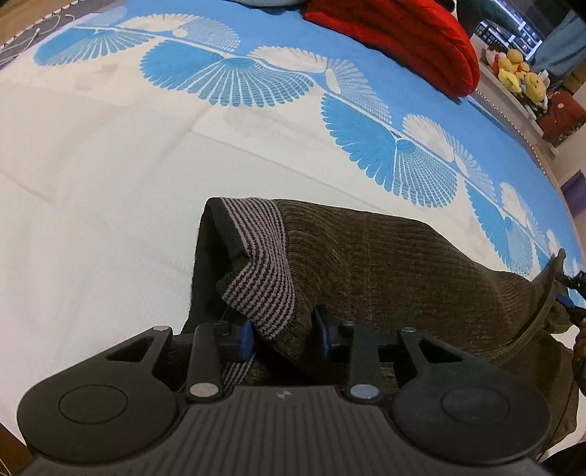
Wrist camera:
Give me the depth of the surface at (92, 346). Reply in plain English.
Somewhere near 0.150 m.
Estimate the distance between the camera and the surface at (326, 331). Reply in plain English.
Around 0.108 m.
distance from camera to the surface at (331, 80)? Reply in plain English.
It's roughly 0.419 m from the lens.
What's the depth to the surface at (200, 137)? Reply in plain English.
The camera is 0.266 m from the surface at (200, 137).
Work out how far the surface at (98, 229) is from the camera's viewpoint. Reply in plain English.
That's 0.189 m.
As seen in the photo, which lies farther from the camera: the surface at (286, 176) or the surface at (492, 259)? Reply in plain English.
I think the surface at (492, 259).
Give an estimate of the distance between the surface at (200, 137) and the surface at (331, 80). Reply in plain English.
It's about 0.293 m.
